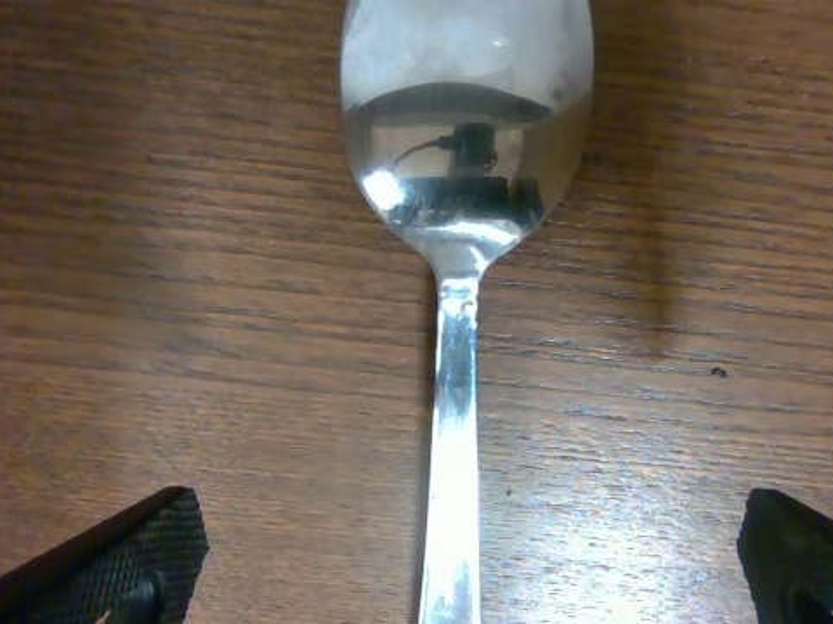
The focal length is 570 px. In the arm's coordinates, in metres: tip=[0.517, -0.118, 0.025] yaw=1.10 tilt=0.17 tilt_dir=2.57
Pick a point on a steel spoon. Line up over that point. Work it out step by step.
Steel spoon: at (457, 330)
Where the gripper would land: (463, 438)
Offset right in the image ≈ -0.002 m
Offset up in the image ≈ 0.025 m
Image right, in the arm's axes = (cos(yaw), sin(yaw)) = (cos(1.10), sin(1.10)) = (0.454, 0.891)
Image up, in the arm's axes = (-sin(yaw), cos(yaw)) = (-0.891, 0.454)
Move = offset right × image right + offset up × image up = -0.002 × (0.454, 0.891) + 0.025 × (-0.891, 0.454) = (-0.023, 0.010) m
Target = tip + move = (0.517, -0.118) + (-0.023, 0.010) = (0.494, -0.108) m
Distance to move = √((-0.023)² + 0.010²) = 0.025 m
Lined up before moving (within 0.02 m)? 0.025 ≥ 0.02, so no
